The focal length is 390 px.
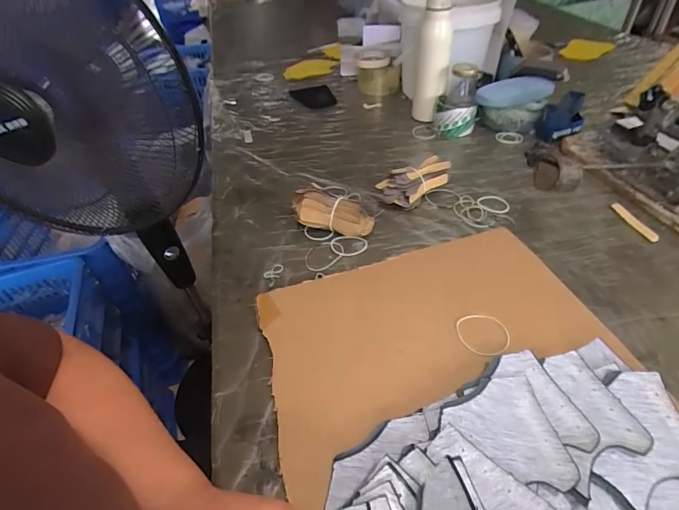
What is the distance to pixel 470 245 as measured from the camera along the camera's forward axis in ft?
1.80

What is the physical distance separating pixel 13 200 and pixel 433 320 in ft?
2.07

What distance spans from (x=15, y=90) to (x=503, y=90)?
2.481 ft

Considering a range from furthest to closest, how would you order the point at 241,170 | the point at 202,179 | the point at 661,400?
1. the point at 202,179
2. the point at 241,170
3. the point at 661,400

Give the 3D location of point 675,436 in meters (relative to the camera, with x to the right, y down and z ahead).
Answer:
(0.287, 0.154, 0.335)

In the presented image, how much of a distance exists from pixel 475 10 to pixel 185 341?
1031 millimetres

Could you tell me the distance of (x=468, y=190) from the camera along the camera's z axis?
2.180ft

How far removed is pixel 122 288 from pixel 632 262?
1.08m

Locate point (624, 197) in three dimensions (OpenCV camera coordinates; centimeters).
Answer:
(44.6, -9.0, 61.5)

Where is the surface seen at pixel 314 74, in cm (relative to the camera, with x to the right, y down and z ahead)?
(-7.0, -51.0, 111.0)

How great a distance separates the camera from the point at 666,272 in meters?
0.50

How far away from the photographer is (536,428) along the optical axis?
0.34m

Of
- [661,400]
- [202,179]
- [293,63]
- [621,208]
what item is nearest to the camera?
[661,400]

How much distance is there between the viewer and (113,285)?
99.9cm

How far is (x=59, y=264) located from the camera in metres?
0.87

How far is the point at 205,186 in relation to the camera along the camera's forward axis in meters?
1.47

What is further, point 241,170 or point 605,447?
point 241,170

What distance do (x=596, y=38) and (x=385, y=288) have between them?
45.10 inches

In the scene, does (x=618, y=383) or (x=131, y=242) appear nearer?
(x=618, y=383)

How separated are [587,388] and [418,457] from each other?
18.3 centimetres

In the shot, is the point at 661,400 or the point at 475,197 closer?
the point at 661,400

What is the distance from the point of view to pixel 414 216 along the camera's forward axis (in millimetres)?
609

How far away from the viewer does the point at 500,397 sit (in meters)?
0.37
